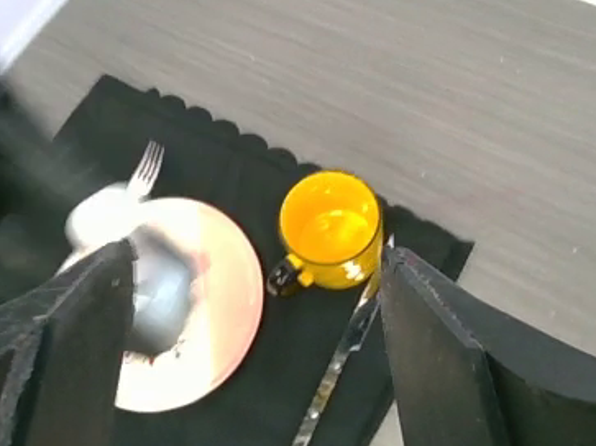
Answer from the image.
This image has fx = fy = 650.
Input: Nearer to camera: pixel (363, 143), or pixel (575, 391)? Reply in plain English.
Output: Pixel (575, 391) is nearer the lens.
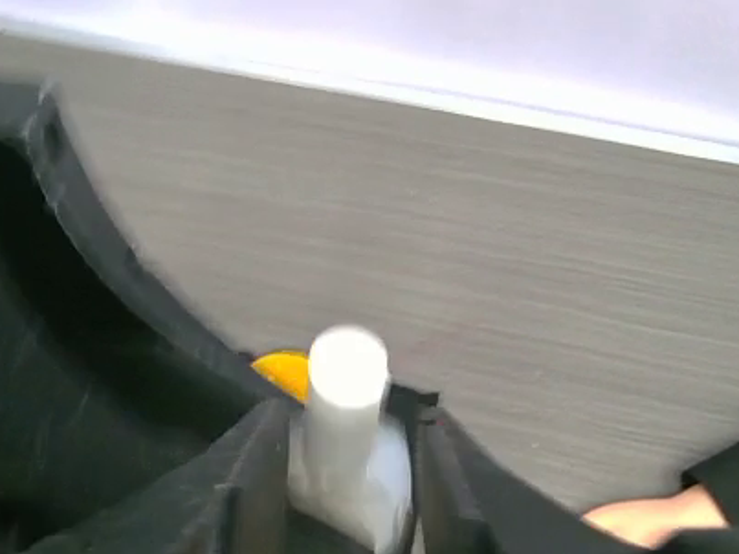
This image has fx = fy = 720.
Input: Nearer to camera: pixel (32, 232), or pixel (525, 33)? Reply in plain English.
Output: Pixel (32, 232) is nearer the lens.
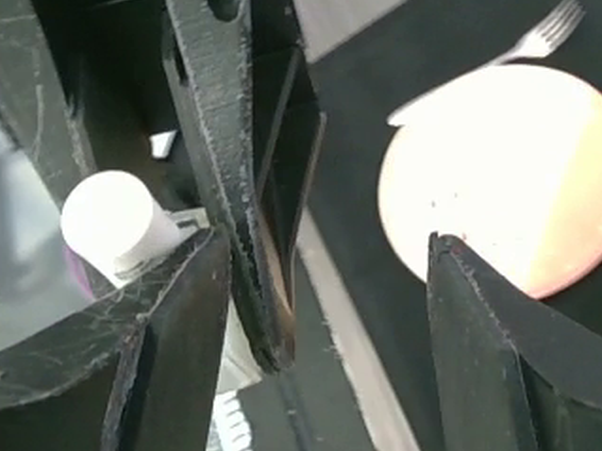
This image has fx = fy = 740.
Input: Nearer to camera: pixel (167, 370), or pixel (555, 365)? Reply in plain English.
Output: Pixel (555, 365) is nearer the lens.
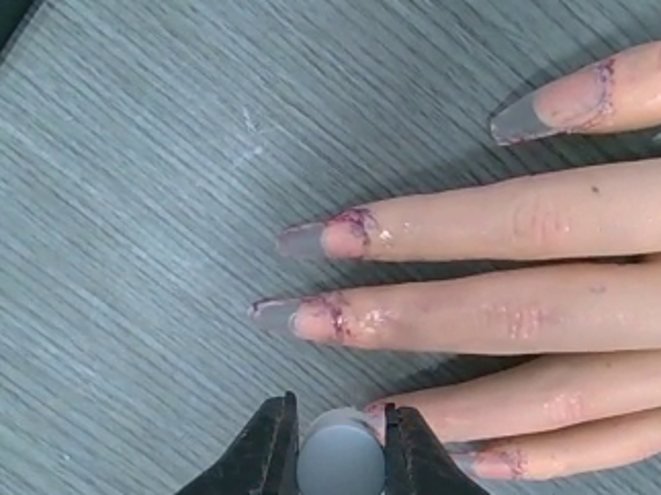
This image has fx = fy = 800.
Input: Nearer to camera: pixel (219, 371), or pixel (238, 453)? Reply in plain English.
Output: Pixel (238, 453) is nearer the lens.
